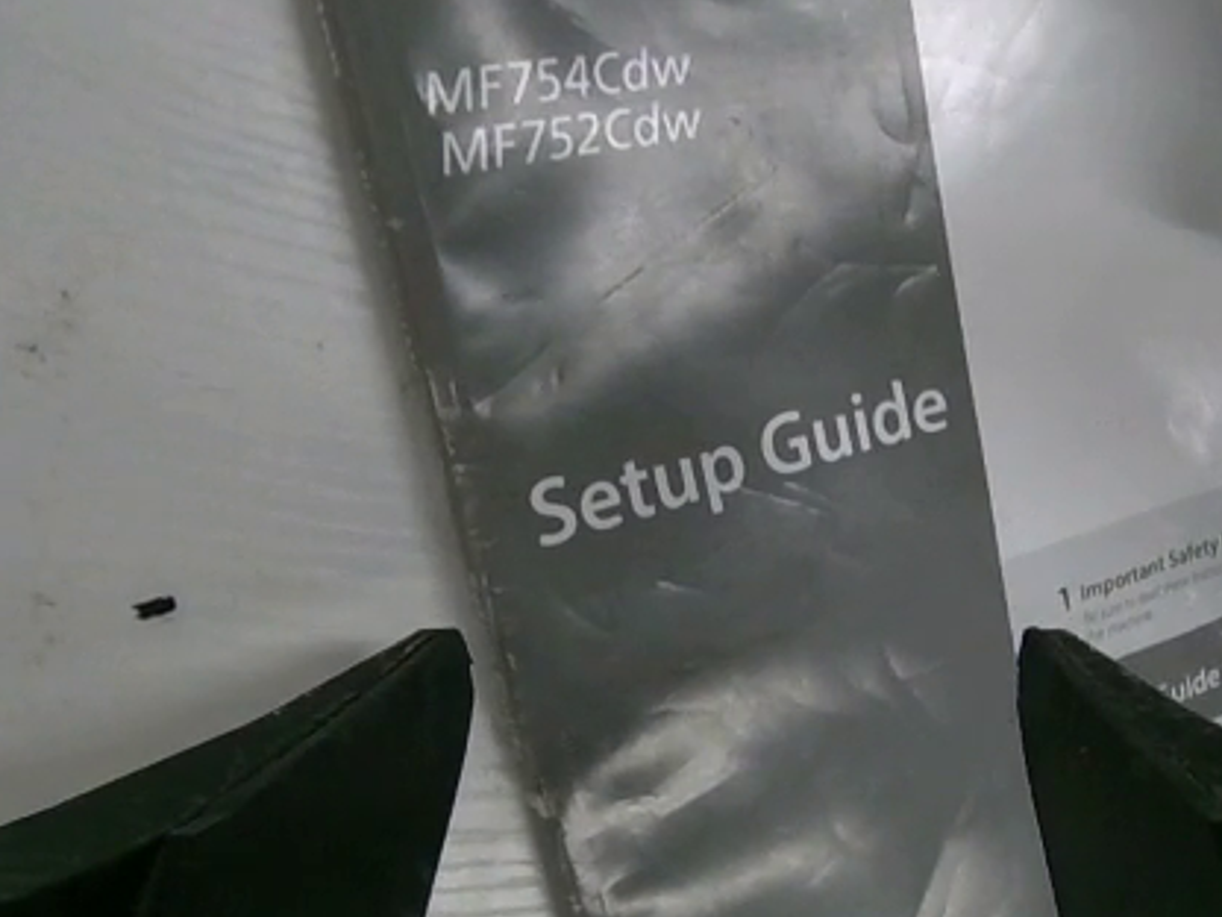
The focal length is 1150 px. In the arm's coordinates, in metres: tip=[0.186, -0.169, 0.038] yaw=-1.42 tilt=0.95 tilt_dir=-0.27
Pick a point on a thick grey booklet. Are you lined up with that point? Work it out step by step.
Thick grey booklet: at (627, 33)
Spot straight below the gripper: (660, 631)
Gap right in the picture ≈ -0.005 m
Gap up in the picture ≈ 0.085 m
Picture right, in the arm's axes = (cos(yaw), sin(yaw)) = (cos(-1.42), sin(-1.42)) = (0.150, -0.989)
Picture up, in the arm's axes = (-sin(yaw), cos(yaw)) = (0.989, 0.150)
Move = gap right × picture right + gap up × picture up = -0.005 × (0.150, -0.989) + 0.085 × (0.989, 0.150) = (0.083, 0.018) m
Target = tip + move = (0.186, -0.169) + (0.083, 0.018) = (0.269, -0.151) m
Distance to move = √(0.083² + 0.018²) = 0.085 m
Lined up (within 0.02 m)? 0.085 ≥ 0.02, so no
